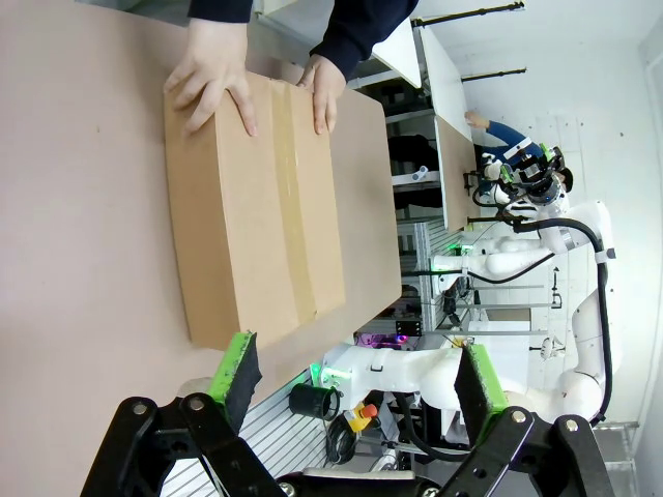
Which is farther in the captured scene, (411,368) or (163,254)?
(411,368)

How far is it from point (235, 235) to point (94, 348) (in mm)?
212

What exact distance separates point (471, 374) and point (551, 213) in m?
0.799

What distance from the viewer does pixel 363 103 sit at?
97.1cm

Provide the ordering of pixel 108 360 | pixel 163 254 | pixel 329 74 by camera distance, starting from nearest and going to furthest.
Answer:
pixel 108 360 < pixel 163 254 < pixel 329 74

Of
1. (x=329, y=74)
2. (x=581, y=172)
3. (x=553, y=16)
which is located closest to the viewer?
(x=329, y=74)

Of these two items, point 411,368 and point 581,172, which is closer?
point 411,368

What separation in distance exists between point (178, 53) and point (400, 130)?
2782 millimetres

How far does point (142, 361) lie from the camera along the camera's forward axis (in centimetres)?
41.0

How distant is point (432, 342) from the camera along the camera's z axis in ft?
6.624

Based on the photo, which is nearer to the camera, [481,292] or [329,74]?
[329,74]

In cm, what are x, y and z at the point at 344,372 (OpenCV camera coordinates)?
(3.1, 30.2, 93.2)

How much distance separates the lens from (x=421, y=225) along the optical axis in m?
1.895

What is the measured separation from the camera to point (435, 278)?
185.1 centimetres

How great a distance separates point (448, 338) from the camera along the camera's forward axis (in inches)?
77.59

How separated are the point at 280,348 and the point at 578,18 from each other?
139.95 inches

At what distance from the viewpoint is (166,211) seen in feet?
1.486

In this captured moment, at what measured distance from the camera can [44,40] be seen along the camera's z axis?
11.10 inches

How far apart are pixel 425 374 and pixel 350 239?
1.217 ft

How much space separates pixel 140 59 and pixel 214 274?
30.3 cm

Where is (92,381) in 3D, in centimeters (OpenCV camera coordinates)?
(-27.1, 14.4, 34.8)

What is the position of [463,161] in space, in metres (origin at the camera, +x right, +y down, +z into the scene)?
(0.837, -0.595, 2.248)

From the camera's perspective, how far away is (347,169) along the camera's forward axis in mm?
872
